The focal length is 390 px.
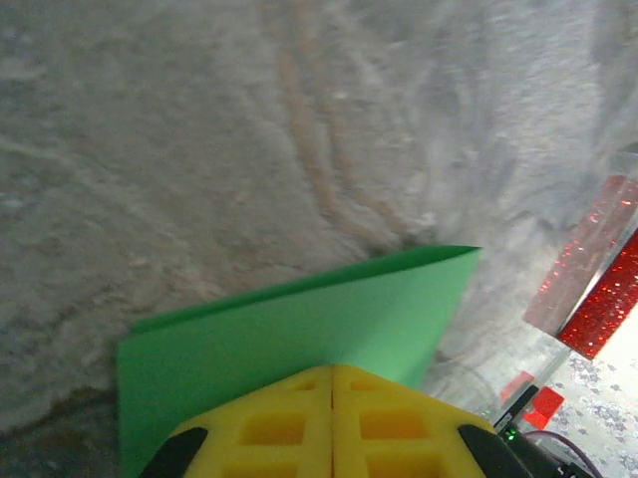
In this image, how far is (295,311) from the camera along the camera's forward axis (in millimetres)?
77

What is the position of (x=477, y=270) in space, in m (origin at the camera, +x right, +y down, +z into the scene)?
(0.058, 0.012, 0.147)

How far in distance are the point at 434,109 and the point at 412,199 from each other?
2.1cm

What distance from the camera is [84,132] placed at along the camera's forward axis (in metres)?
0.041

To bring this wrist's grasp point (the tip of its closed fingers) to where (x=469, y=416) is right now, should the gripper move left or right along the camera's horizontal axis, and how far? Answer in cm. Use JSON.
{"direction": "right", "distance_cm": 2.4}

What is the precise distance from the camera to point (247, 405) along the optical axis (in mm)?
72

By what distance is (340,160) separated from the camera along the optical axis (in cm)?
7.0

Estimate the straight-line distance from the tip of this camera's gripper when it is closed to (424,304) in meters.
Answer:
0.038

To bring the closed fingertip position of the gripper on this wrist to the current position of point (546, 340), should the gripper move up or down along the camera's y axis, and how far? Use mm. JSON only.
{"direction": "down", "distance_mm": 64}

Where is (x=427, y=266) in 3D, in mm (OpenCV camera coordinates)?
(27, 7, 103)

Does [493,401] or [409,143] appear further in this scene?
[493,401]

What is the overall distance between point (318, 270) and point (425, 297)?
0.044 metres

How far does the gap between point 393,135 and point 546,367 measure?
1.790 ft

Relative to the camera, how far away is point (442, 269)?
110 millimetres

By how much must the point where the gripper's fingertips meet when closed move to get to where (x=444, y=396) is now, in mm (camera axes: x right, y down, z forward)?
(63, 49, 115)

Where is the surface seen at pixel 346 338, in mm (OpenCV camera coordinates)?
(5, 24, 95)

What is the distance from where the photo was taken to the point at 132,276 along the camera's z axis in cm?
5.3

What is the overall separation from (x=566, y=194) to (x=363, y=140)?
0.506 feet

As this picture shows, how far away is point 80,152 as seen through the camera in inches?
1.66

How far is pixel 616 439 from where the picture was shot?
65.6cm

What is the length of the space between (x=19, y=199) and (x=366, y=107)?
0.052 meters

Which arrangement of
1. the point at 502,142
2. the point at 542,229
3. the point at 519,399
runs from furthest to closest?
the point at 519,399 > the point at 542,229 > the point at 502,142

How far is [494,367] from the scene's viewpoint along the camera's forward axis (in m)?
0.267

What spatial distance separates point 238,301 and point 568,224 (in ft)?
0.685

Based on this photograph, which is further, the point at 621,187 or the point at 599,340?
the point at 599,340

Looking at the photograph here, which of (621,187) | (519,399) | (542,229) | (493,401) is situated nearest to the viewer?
(542,229)
